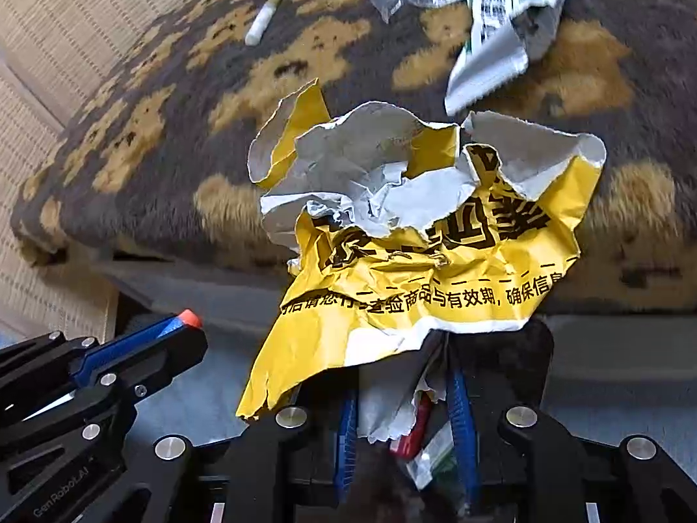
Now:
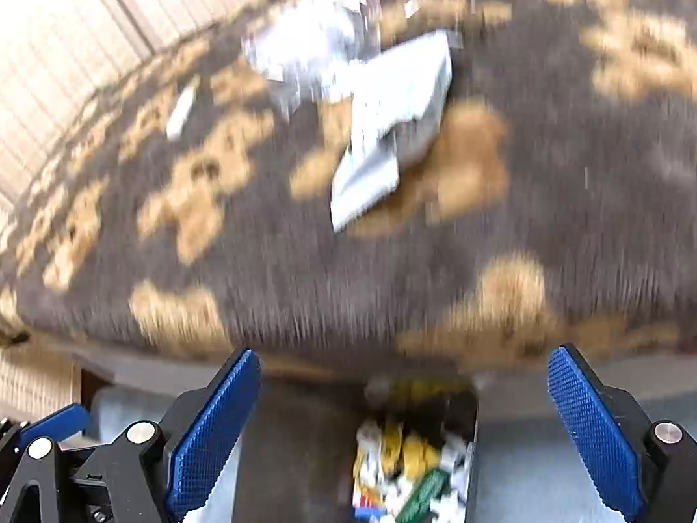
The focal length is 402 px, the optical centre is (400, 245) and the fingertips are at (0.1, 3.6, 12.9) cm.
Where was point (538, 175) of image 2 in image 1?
[660, 93]
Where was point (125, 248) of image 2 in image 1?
[193, 144]
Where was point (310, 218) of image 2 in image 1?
[420, 107]
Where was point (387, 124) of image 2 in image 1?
[519, 8]
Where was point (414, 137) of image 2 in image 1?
[536, 37]
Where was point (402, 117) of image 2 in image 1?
[536, 2]
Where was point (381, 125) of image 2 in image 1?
[511, 10]
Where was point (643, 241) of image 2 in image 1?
out of view
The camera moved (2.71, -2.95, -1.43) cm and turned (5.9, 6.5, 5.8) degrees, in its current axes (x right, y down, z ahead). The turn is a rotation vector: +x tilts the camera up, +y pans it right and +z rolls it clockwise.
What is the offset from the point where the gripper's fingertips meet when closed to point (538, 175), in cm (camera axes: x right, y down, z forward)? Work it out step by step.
Same point in image 1: (660, 93)
Lens distortion: too large to triangulate
Depth ~ 16.5 cm
Right of the camera ~ 6.0 cm
Down from the camera ~ -3.0 cm
From the fingertips = (right, down, depth) - fingertips = (6.0, -3.0, 16.5) - (0.1, 3.6, 12.9) = (5.9, -6.6, 3.6) cm
If I closed now, would that point be between the fingertips? no
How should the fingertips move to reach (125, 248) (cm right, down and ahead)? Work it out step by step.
Same point in image 1: (193, 144)
Lens distortion: too large to triangulate
Depth ~ 23.5 cm
Right of the camera ~ -19.4 cm
Down from the camera ~ 0.2 cm
From the fingertips = (right, down, depth) - fingertips = (-19.4, 0.2, 23.5) - (0.1, 3.6, 12.9) = (-19.5, -3.4, 10.6) cm
If I closed now, would that point be between the fingertips? no
